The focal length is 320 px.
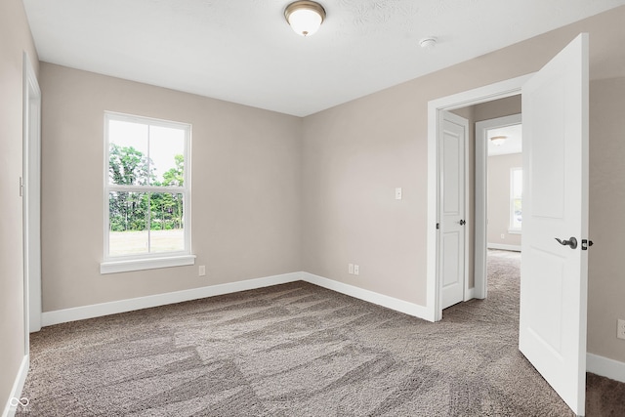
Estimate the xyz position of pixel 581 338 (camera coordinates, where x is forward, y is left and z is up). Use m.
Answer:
(1.73, -1.46, -0.70)

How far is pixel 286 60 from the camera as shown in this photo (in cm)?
294

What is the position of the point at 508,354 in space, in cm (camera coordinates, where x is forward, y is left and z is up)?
(249, -153, -113)

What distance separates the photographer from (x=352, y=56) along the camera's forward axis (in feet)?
9.37

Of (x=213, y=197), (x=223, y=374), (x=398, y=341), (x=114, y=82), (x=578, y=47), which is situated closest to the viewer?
(x=578, y=47)

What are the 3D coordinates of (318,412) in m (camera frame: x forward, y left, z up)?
(1.80, -0.04, -1.15)

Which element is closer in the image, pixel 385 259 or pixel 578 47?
pixel 578 47

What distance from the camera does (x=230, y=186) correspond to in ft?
13.8

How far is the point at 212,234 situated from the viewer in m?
4.03

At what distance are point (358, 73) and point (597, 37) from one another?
183 cm

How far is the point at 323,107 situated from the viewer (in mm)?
4426

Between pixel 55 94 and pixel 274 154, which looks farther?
pixel 274 154

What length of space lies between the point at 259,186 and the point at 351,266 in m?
1.67

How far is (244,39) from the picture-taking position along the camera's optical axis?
8.40 ft

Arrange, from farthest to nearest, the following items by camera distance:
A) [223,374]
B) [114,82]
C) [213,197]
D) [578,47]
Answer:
[213,197]
[114,82]
[223,374]
[578,47]

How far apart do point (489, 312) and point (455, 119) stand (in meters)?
2.16

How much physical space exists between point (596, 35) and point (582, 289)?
1788mm

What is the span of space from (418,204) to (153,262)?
116 inches

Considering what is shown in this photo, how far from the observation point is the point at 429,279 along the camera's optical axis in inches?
126

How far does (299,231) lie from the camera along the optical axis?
493cm

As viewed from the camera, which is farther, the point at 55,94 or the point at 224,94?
the point at 224,94

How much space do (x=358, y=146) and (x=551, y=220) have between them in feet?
7.64

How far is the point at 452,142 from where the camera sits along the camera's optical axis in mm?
3654
